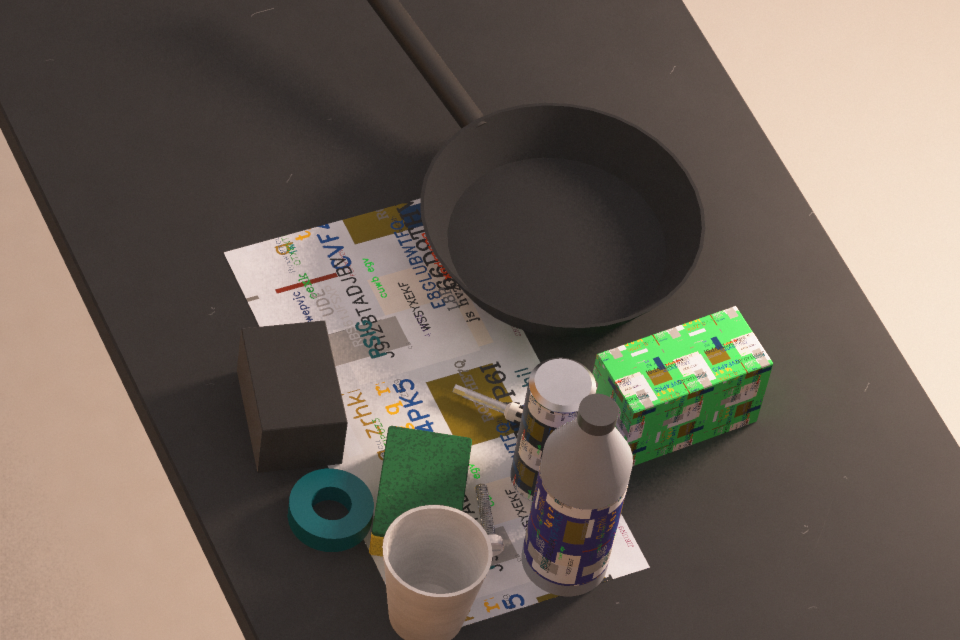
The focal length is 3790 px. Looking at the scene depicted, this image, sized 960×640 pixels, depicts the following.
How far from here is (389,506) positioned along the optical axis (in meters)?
2.98

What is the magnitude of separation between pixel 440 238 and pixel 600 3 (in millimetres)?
327

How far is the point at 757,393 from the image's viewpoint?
3069 mm

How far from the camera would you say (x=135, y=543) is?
3732mm

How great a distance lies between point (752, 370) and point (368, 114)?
0.44 meters

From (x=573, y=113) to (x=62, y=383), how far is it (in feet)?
2.70

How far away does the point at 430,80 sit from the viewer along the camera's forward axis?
322.8 cm

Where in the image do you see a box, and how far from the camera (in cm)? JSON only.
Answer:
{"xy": [291, 396], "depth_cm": 299.8}

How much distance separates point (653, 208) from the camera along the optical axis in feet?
10.58

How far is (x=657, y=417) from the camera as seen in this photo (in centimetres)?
302.1

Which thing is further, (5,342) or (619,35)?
(5,342)

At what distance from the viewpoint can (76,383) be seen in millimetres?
3840

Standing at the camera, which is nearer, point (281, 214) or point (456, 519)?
point (456, 519)

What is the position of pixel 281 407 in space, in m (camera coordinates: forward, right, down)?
(2.991, -0.157, 0.069)

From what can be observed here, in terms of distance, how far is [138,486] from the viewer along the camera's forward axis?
3773mm

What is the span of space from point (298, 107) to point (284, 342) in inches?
11.92

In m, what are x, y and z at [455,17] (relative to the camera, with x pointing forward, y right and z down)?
(3.338, -0.022, -0.267)

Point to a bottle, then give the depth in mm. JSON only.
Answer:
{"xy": [577, 501], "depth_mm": 2879}

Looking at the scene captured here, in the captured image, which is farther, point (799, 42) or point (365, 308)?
point (799, 42)
